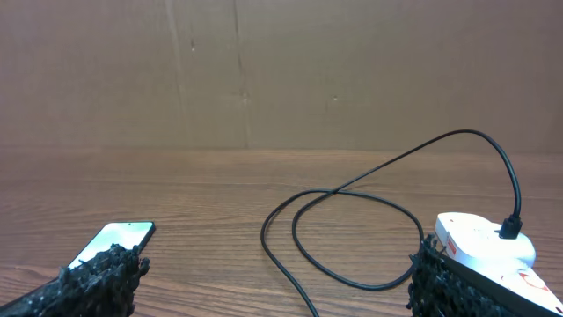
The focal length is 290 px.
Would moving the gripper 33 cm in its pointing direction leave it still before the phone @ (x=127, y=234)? Nope.
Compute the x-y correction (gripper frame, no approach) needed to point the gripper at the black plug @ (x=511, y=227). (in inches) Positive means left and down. [-8.7, 4.0]
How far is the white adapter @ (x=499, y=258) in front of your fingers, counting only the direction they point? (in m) 0.132
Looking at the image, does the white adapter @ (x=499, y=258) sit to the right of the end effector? Yep.
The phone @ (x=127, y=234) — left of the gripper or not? Yep.
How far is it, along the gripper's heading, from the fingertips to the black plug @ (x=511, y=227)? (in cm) 14.6
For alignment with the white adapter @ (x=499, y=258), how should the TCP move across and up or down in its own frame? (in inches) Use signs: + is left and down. [-8.1, 5.0]
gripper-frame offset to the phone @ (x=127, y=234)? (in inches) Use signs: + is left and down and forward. [8.3, 7.5, 9.5]
